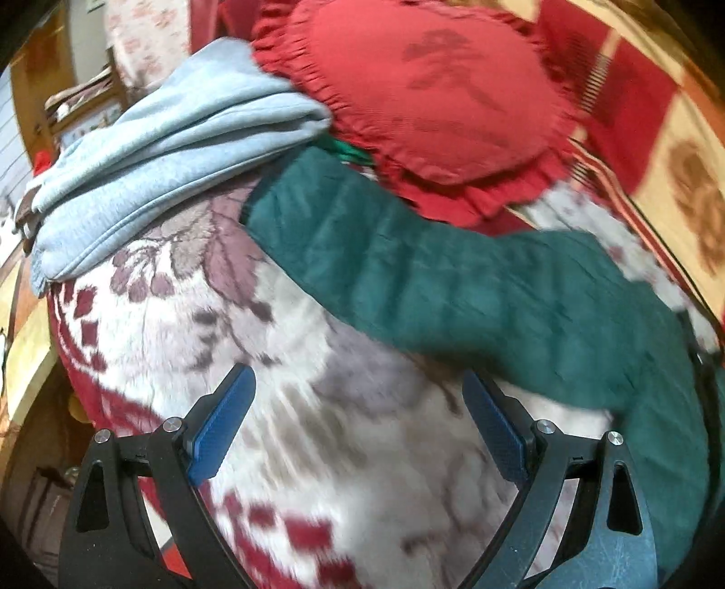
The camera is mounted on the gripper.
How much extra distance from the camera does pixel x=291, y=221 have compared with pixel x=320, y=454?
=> 5.9 cm
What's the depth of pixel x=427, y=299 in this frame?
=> 21.4 cm
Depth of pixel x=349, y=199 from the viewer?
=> 22.9 cm
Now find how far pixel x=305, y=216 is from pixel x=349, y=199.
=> 4.1 cm
